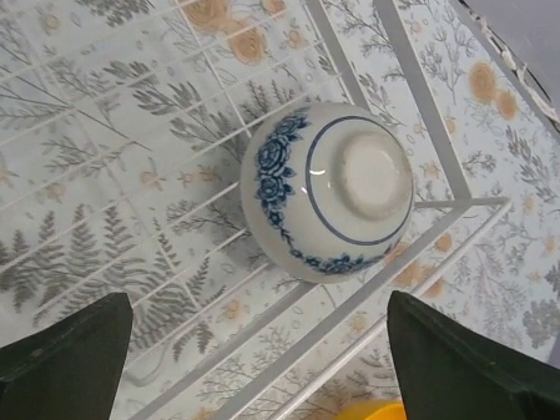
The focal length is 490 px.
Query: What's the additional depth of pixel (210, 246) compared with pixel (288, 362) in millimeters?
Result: around 94 mm
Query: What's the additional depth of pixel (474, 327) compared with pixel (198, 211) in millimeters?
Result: around 140 mm
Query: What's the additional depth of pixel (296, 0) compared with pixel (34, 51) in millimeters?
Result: around 95 mm
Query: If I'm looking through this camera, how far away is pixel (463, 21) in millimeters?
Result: around 482 mm
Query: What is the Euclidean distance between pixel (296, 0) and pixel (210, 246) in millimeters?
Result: around 198 mm
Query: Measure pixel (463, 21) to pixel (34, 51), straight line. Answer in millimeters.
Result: around 384 mm
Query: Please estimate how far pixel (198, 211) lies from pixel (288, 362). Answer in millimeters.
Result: around 133 mm
